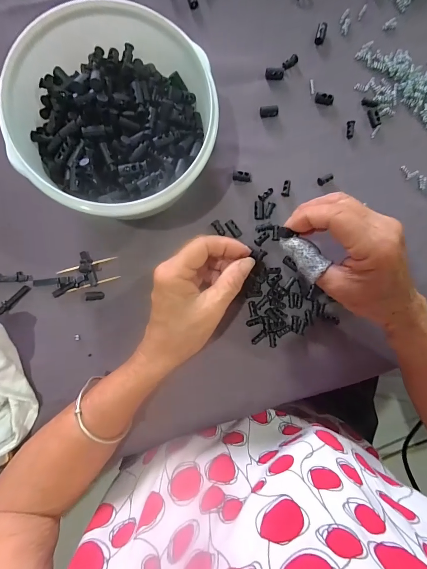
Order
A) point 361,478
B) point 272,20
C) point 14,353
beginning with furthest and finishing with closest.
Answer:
point 272,20 → point 14,353 → point 361,478

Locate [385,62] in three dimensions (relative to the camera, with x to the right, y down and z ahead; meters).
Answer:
(0.185, -0.239, 0.324)

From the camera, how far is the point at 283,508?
0.21 m

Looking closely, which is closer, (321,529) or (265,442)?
(321,529)

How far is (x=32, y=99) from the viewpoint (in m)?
0.25

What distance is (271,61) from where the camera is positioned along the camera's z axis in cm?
31.5

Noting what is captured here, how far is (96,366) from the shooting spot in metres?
0.30

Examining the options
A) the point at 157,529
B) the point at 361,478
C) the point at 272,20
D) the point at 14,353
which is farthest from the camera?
the point at 272,20

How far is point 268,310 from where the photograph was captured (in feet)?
1.02

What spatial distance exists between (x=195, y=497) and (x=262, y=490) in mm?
53

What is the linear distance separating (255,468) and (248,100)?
1.183ft

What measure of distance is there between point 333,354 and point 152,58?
34.2 cm

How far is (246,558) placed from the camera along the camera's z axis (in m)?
0.18

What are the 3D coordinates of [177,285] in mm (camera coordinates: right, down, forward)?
(-28, 1, 231)

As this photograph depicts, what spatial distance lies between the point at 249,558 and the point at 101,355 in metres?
0.20

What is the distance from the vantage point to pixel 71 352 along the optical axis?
0.960 ft

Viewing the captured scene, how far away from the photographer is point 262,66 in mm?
314

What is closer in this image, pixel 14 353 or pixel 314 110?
pixel 14 353

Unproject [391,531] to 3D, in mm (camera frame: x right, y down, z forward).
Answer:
(118, 165, 199)

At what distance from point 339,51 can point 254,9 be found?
10.0 centimetres

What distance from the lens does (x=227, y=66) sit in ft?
1.01

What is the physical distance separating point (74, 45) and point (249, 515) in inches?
15.56

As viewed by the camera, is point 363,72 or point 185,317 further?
point 363,72
